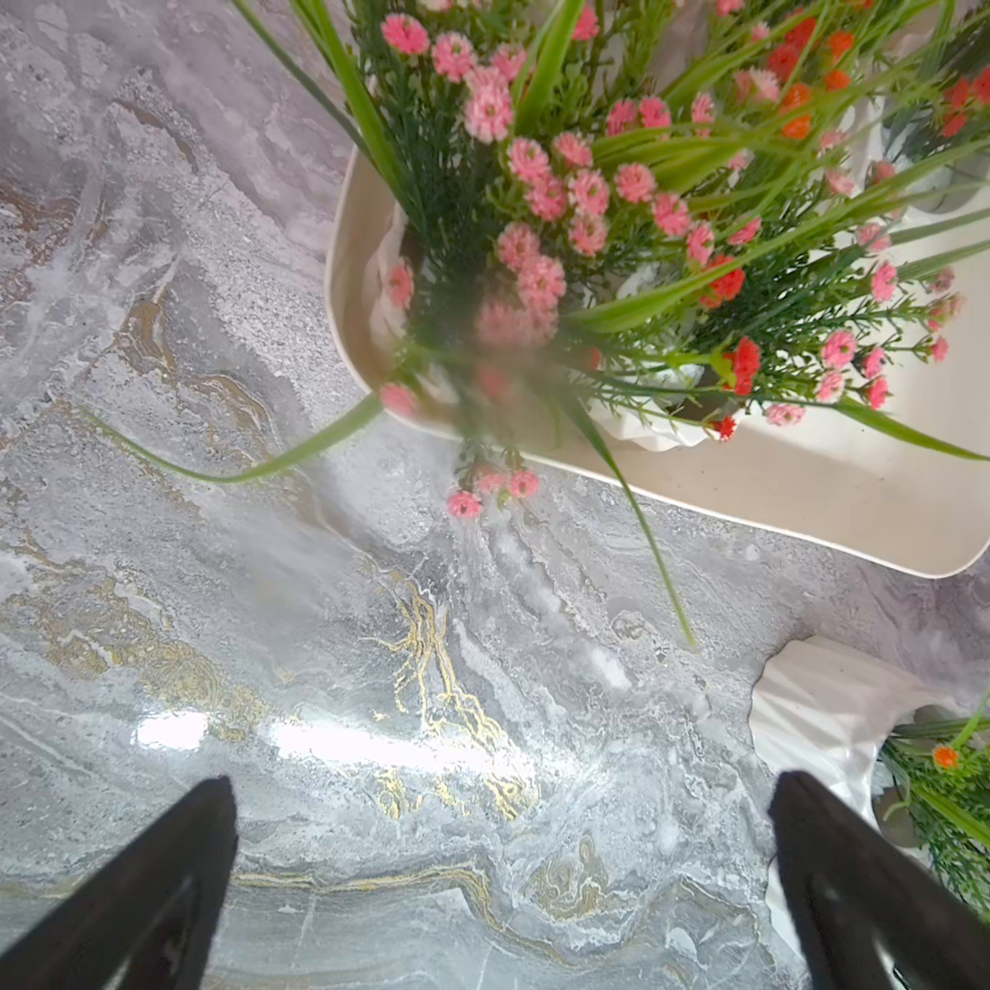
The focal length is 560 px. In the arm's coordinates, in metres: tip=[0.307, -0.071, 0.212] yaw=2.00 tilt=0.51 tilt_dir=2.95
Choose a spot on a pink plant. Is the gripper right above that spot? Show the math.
Pink plant: pixel (406, 35)
Where the gripper would land: (388, 567)
Gap right in the picture ~ -0.009 m (measured in the arm's xy plane; from this camera angle, the point appears right of the landing spot)
Gap up in the picture ~ 0.142 m
Picture right, in the arm's axes = (cos(yaw), sin(yaw)) = (cos(2.00), sin(2.00)) = (-0.416, 0.909)
Picture up, in the arm's axes = (-sin(yaw), cos(yaw)) = (-0.909, -0.416)
Move = gap right * picture right + gap up * picture up = -0.009 * (-0.416, 0.909) + 0.142 * (-0.909, -0.416) = (-0.125, -0.067) m
Target = tip + move = (0.307, -0.071) + (-0.125, -0.067) = (0.182, -0.138) m
Length of the move = sqrt((-0.125)**2 + (-0.067)**2) = 0.142 m
Lined up (within 0.02 m)? 0.142 >= 0.02, so no
